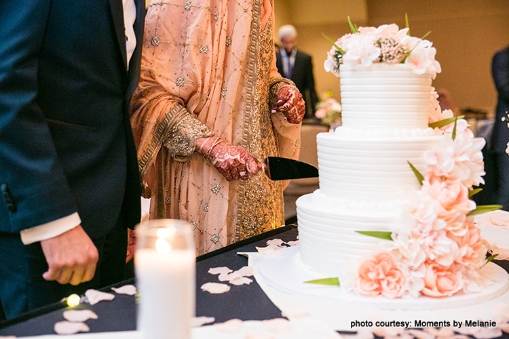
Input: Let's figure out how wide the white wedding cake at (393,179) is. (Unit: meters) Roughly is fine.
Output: 0.3 m
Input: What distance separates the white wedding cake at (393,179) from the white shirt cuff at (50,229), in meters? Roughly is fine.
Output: 0.6 m
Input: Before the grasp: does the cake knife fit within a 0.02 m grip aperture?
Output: nope
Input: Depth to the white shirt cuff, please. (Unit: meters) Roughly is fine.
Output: 1.3 m
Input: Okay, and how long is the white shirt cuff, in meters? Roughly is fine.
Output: 0.1 m
